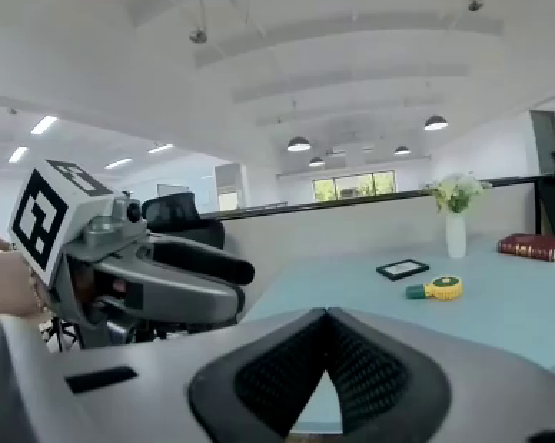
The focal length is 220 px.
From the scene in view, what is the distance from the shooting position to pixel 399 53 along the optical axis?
283.6 cm

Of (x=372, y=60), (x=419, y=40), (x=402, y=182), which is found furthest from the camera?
(x=402, y=182)

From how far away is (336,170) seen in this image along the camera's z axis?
19.499ft

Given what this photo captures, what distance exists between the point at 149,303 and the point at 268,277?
3.395 ft

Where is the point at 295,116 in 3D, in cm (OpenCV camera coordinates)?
(37.1, -260.0, 500.1)

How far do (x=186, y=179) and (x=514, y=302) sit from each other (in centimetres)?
600.4

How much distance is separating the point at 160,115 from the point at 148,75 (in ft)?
2.128

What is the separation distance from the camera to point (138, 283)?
0.128 m

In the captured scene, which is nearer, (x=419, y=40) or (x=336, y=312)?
(x=336, y=312)

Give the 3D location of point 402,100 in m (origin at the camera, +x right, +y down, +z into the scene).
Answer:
(2.930, -2.957, 4.177)

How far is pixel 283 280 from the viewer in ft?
2.673

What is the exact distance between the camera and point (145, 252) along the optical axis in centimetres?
16.6

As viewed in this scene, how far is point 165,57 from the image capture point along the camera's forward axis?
2.792 metres

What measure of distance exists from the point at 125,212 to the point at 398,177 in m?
6.674

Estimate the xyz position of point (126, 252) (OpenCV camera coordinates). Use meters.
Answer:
(-0.113, 0.024, 0.152)

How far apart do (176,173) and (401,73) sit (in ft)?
18.850

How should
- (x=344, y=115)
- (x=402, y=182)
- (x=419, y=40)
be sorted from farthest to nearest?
(x=402, y=182) → (x=344, y=115) → (x=419, y=40)

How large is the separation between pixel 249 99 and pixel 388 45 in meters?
2.968

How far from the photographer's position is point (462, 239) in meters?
0.607

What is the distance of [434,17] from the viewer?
1907 millimetres

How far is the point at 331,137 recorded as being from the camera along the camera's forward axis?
587.2cm

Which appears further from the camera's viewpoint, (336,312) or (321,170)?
(321,170)

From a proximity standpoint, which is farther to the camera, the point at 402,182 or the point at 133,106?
the point at 402,182
